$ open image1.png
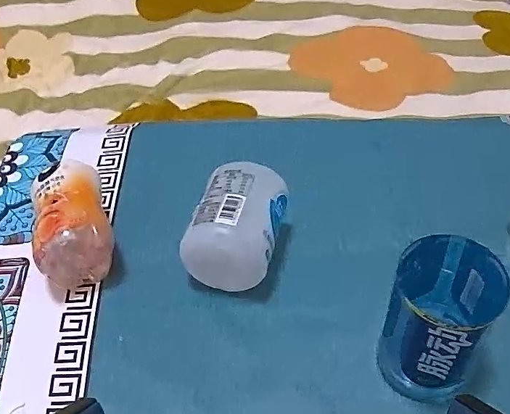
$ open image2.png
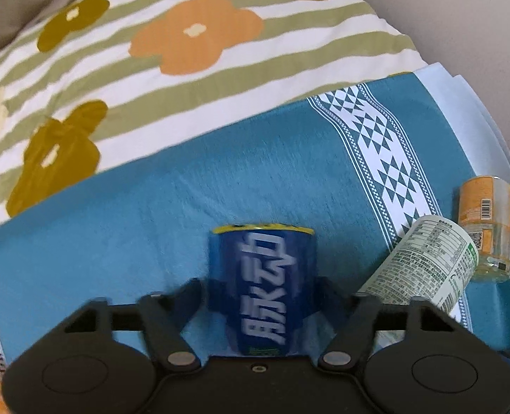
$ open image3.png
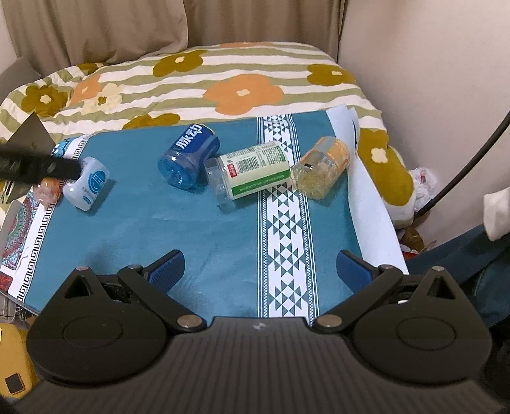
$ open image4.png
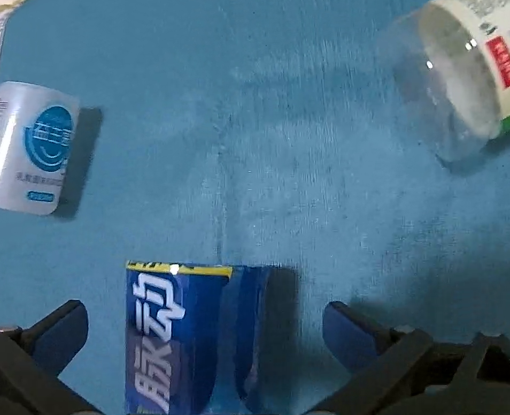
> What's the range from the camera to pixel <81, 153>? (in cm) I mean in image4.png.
The camera is 24.7 cm from pixel <81, 153>.
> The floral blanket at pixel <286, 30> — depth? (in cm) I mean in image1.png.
103.2 cm, roughly.
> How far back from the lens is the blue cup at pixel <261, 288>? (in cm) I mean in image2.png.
Approximately 11.4 cm.
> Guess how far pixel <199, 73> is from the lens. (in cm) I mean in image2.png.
Roughly 44.9 cm.
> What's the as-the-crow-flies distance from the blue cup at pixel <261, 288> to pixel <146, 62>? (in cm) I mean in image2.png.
approx 53.3 cm
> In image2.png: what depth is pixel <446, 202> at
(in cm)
19.9 cm, roughly.
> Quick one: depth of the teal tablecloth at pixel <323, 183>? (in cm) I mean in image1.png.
Roughly 45.8 cm from the viewpoint.
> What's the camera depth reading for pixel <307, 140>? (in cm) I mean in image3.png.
41.2 cm from the camera.
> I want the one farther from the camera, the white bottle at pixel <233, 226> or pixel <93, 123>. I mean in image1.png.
Pixel <93, 123> lies farther out.
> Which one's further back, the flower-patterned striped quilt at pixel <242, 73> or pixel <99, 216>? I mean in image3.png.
It's the flower-patterned striped quilt at pixel <242, 73>.
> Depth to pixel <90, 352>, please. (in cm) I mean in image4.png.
Somewhere near 22.7 cm.
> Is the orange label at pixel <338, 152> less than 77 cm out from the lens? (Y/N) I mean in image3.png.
Y
